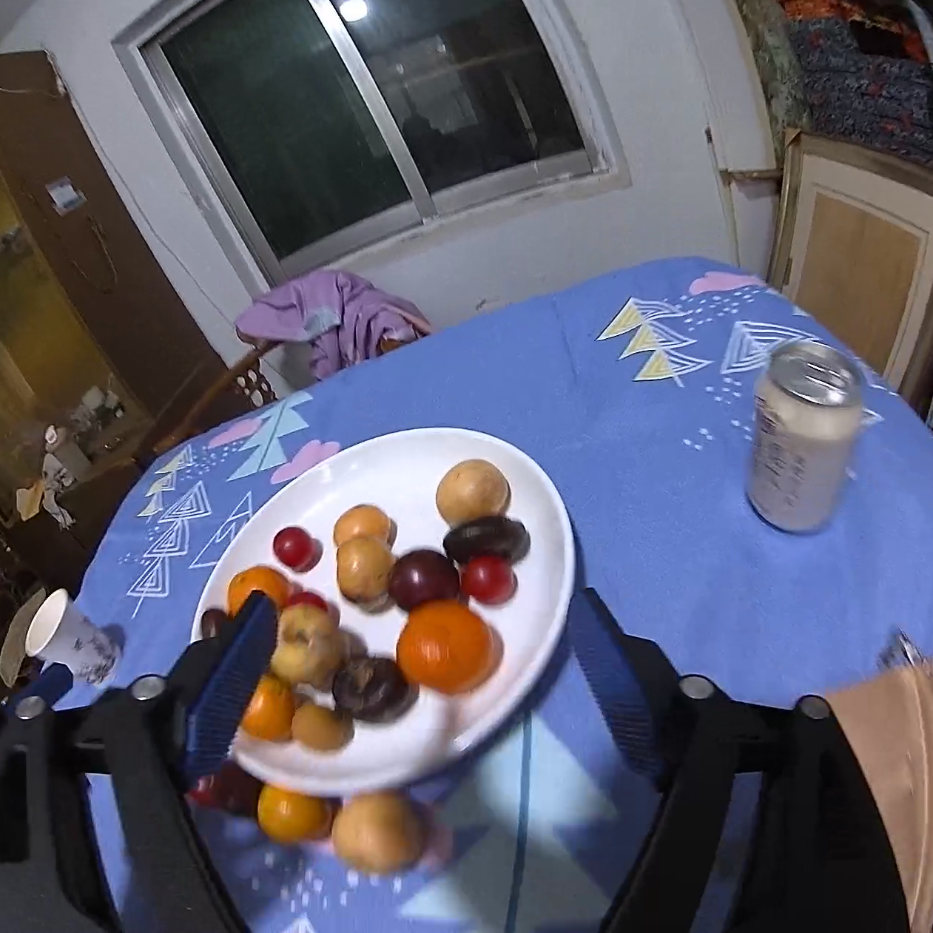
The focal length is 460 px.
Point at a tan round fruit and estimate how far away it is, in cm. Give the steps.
Location: (473, 490)
Edge pixels: (436, 499), (507, 481)
Span in the image = sqrt((507 - 436)^2 + (499 - 481)^2) = 73 px
Real span: about 4.5 cm
Distance = focal length * real span / span in the image = 460 * 4.5 / 73 = 28.4 cm
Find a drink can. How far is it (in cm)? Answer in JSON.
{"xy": [811, 386], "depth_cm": 15.0}
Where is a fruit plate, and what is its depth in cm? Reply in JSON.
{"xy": [395, 470], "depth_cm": 34.2}
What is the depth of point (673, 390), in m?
0.306
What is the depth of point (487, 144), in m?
1.042
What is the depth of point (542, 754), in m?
0.178
